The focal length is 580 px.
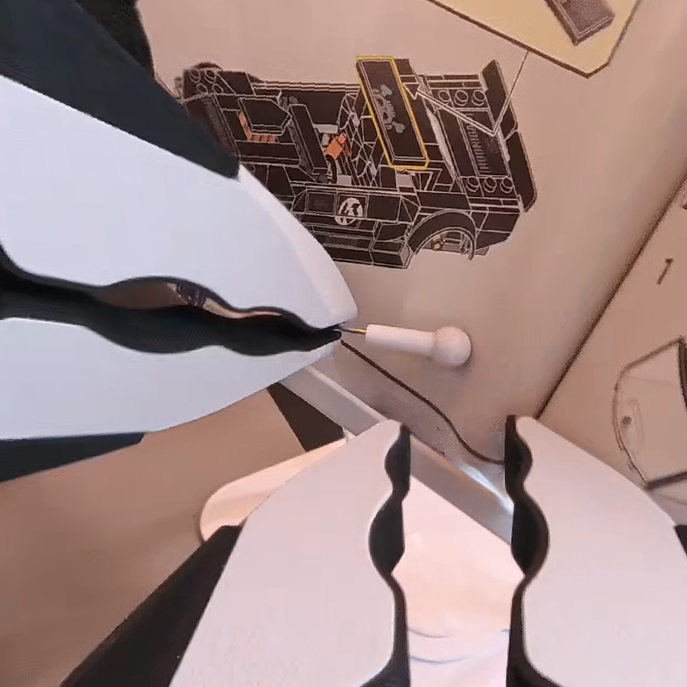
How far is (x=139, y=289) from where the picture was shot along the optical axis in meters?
0.166

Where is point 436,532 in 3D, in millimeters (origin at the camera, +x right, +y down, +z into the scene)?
(54, 109, 317)

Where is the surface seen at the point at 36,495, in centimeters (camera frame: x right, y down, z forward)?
(-15.1, 8.2, 32.5)

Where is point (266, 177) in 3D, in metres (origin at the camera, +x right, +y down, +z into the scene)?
(-0.018, -0.044, 0.187)

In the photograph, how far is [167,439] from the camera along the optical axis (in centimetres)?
36.4

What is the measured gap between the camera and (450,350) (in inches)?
5.80

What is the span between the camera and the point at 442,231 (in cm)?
15.2

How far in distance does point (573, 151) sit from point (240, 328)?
8.5 cm

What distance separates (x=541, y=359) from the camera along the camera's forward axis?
0.436 ft

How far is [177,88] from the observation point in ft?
0.653

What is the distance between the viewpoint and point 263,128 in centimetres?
18.4

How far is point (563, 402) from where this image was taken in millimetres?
123

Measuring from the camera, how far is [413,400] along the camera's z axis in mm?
161
